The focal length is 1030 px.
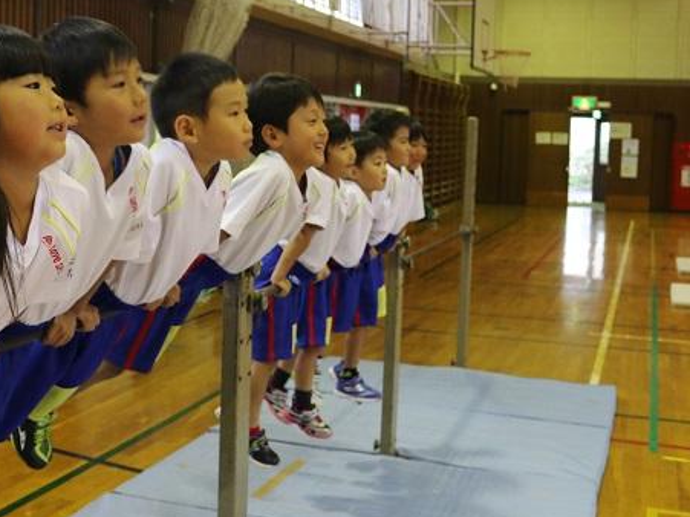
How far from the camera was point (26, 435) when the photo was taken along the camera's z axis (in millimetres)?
2861

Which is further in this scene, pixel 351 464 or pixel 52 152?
pixel 351 464

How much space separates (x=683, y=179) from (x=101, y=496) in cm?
1903

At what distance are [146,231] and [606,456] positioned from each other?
3.10m

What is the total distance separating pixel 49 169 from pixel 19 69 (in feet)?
0.99

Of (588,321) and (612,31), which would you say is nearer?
(588,321)

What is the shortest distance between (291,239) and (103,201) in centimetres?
166

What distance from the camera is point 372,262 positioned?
5.18 meters

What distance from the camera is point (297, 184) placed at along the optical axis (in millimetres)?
3751

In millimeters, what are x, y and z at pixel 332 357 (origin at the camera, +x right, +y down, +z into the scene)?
(-88, 665, 7032)

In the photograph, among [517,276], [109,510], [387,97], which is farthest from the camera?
[387,97]

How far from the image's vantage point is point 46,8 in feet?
21.6

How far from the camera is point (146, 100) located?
245 centimetres

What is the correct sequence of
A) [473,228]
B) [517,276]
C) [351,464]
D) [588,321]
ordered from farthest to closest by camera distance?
[517,276] → [588,321] → [473,228] → [351,464]

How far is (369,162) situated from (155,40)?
392 cm

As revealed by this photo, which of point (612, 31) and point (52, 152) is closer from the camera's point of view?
point (52, 152)

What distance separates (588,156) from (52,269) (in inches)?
842

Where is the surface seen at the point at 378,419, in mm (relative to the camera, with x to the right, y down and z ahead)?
(169, 837, 5442)

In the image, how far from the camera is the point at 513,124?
22.1 metres

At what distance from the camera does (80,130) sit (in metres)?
2.41

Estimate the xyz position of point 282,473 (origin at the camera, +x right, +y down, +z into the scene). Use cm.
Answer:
(-28, 93, 451)

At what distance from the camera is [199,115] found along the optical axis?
9.62 feet

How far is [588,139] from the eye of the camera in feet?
73.2
